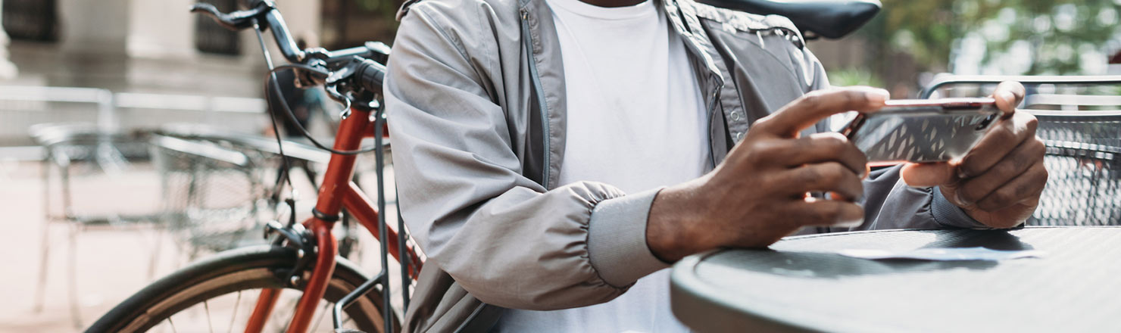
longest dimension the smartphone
0.14 m
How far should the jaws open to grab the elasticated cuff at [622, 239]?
0.09 m
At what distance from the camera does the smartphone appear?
1.37 m
